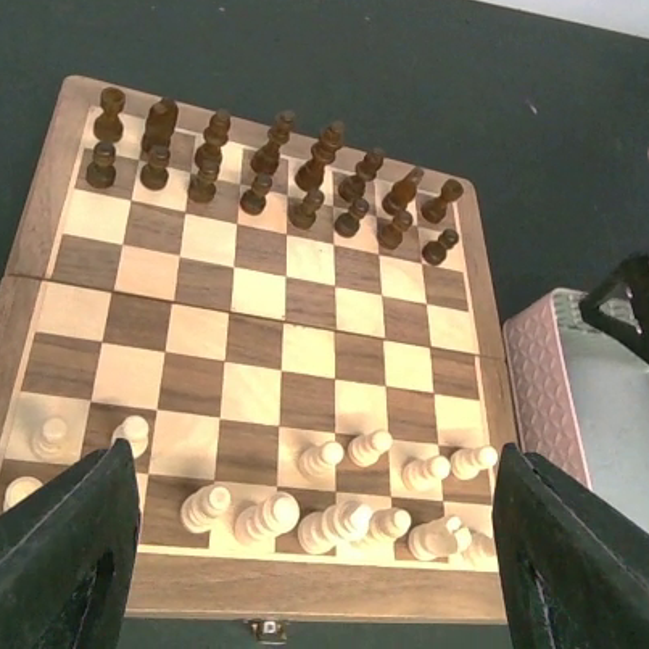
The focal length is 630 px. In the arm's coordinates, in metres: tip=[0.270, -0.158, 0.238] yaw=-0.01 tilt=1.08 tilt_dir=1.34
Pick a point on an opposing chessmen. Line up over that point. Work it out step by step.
Opposing chessmen: pixel (103, 158)
Where the gripper would land: (123, 613)
Error right in the image ≈ -0.052 m
Error up in the image ≈ 0.205 m
Image right, in the arm's axes = (cos(yaw), sin(yaw)) = (cos(-0.01), sin(-0.01)) = (1.000, -0.010)
Image up, in the arm's axes = (-sin(yaw), cos(yaw)) = (0.010, 1.000)
Move = error right · image right + error up · image up = -0.052 · (1.000, -0.010) + 0.205 · (0.010, 1.000) = (-0.050, 0.206) m
Goal = tip + move = (0.270, -0.158) + (-0.050, 0.206) = (0.220, 0.048) m
Length of the move = √((-0.050)² + 0.206²) = 0.212 m
Lined up before the move (within 0.02 m)? 0.212 ≥ 0.02, so no
